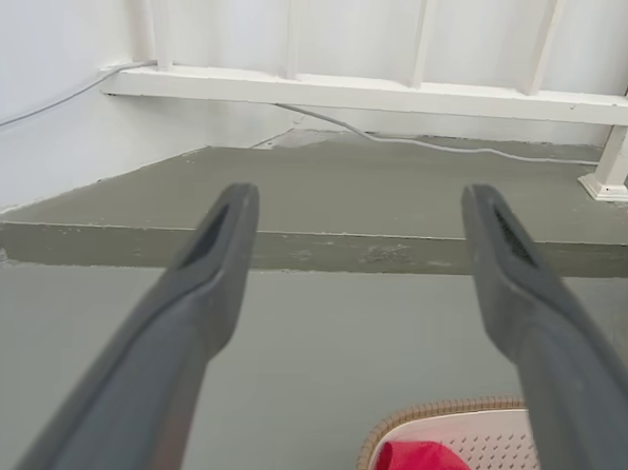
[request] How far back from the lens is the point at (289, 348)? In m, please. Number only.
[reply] 0.703
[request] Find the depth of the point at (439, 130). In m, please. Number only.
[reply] 1.057
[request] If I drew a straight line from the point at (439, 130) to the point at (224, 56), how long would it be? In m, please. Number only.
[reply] 0.468
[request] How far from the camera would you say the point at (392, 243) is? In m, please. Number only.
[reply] 0.788
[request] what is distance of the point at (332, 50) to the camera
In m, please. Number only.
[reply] 0.979
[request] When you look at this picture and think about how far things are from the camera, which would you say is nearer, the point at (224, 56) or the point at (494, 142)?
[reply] point at (224, 56)
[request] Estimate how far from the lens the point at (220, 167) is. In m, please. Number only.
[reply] 0.900
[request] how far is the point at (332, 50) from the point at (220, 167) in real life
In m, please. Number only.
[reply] 0.325
